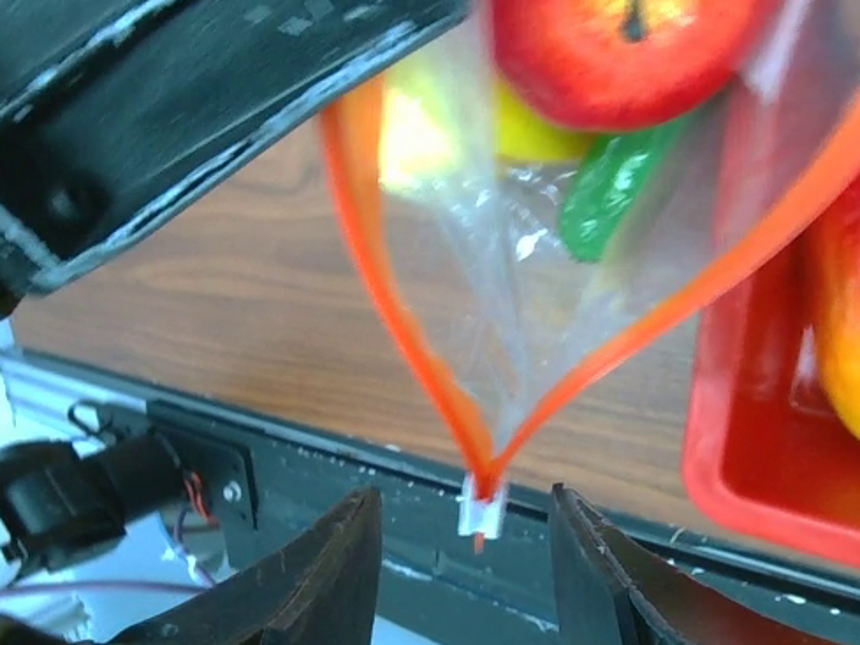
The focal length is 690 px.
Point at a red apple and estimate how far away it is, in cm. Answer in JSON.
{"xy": [598, 55], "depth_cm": 14.2}
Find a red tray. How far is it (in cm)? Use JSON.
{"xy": [774, 468], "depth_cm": 23.8}
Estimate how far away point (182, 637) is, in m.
0.068
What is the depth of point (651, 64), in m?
0.142
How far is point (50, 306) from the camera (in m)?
0.620
